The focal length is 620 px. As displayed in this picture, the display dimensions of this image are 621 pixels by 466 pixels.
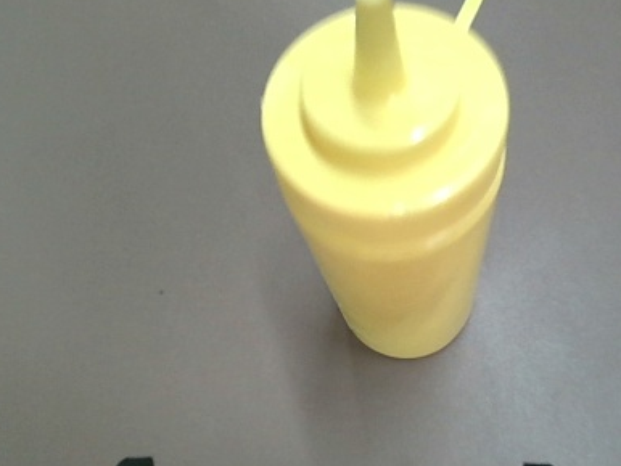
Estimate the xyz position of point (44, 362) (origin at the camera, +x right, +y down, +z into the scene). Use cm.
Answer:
(-12.9, 6.4, 32.0)

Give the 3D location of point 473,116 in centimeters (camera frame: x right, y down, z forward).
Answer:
(3.8, -2.7, 14.3)

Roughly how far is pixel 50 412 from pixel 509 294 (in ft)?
0.740

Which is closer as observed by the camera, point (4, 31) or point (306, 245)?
point (306, 245)

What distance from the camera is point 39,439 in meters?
0.305

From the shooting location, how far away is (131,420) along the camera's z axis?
0.984 ft

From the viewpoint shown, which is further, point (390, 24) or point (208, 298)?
point (208, 298)

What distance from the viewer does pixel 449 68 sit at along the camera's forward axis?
14.0cm

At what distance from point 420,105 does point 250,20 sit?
0.264m

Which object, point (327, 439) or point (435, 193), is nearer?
point (435, 193)

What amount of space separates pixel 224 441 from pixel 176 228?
112mm

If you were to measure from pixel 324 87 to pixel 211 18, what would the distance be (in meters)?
0.263

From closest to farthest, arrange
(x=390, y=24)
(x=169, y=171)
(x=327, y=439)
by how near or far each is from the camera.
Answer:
(x=390, y=24)
(x=327, y=439)
(x=169, y=171)

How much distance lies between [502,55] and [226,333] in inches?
8.28

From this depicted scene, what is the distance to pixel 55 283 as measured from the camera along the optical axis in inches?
13.18

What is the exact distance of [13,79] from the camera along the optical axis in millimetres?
392

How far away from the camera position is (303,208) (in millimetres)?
158

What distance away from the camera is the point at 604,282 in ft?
0.921

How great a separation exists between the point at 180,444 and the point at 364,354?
9.3cm

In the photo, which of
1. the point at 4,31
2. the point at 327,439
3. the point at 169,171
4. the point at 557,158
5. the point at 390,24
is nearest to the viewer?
the point at 390,24

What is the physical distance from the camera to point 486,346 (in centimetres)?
28.0

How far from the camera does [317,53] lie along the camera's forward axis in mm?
150

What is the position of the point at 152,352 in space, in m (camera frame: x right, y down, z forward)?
(-0.076, 0.058, 0.311)
